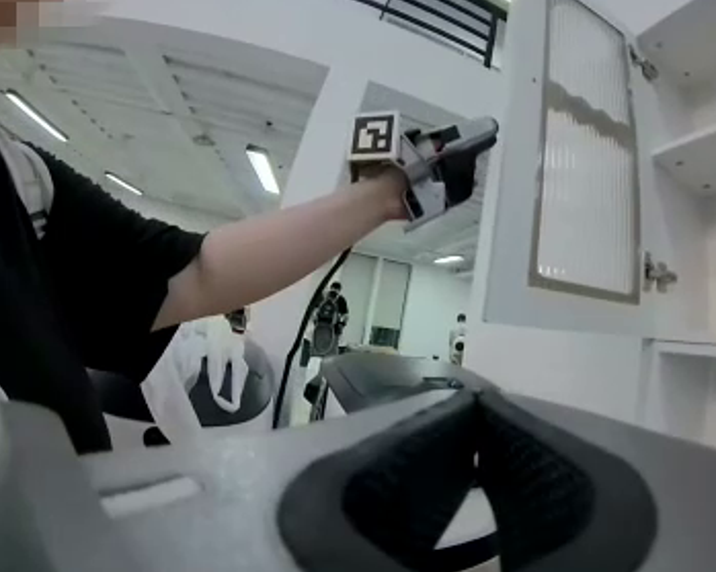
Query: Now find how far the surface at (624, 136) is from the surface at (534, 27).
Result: 23.4 cm
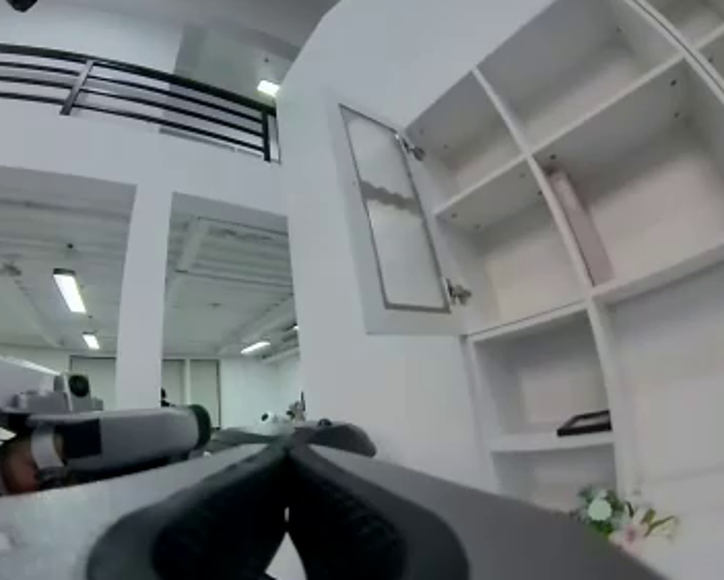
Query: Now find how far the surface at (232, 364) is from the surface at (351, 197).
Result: 491.9 cm
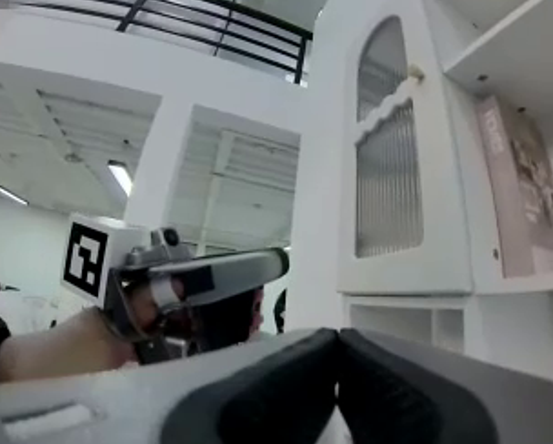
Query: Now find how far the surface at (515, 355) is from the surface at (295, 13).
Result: 444.2 cm
